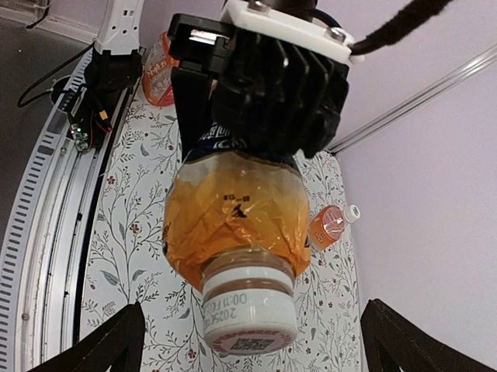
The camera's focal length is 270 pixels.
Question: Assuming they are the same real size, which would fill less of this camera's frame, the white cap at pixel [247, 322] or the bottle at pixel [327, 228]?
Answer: the bottle

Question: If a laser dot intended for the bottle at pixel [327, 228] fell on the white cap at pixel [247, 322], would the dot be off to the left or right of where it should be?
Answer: left

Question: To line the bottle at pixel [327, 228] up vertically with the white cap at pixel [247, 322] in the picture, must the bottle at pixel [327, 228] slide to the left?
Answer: yes

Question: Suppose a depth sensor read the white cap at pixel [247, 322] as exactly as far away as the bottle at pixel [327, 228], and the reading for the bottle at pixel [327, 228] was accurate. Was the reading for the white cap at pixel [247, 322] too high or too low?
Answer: too high

